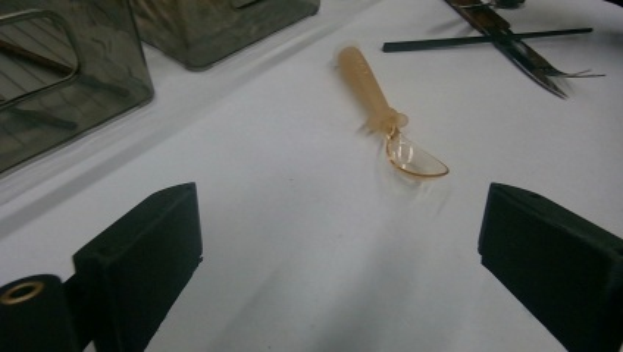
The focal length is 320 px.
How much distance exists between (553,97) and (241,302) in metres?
0.28

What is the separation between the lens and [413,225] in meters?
0.16

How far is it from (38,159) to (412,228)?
18.7cm

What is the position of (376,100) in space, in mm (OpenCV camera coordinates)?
(42, -49, 206)

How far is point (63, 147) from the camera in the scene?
0.532 ft

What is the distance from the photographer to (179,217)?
0.261 feet

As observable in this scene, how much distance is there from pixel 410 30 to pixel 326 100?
14.5cm

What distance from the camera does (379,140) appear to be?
19.7cm

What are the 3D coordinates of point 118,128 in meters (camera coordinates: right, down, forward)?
(-0.107, -0.027, 0.175)

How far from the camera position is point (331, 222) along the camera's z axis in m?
0.16

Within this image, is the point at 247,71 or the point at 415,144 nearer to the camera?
the point at 415,144

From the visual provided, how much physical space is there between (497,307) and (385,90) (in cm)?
15.4

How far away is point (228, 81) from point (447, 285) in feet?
0.58

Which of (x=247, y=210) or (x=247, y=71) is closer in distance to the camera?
(x=247, y=210)

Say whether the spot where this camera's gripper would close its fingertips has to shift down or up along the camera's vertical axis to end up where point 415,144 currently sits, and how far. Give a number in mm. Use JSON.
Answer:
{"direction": "up", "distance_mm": 27}

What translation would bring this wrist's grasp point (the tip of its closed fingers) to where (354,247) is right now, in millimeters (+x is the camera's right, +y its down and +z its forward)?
(10, 25, 35)

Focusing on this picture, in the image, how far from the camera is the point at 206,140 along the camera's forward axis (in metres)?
0.18

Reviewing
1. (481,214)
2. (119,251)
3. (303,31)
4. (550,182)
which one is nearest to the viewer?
(119,251)

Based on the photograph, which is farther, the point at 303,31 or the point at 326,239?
the point at 303,31

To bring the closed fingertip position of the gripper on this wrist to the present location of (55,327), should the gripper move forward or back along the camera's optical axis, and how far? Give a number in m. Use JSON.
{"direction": "back", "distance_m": 0.063}

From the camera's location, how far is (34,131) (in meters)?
0.15

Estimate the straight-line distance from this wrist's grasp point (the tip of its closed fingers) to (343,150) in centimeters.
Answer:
7.7

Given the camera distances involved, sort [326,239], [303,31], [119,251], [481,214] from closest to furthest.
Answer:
1. [119,251]
2. [326,239]
3. [481,214]
4. [303,31]

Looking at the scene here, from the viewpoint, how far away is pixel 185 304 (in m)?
0.12

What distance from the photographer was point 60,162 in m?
0.16

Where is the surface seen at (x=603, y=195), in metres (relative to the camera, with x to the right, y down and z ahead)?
(0.175, 0.012, 0.190)

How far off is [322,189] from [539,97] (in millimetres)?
207
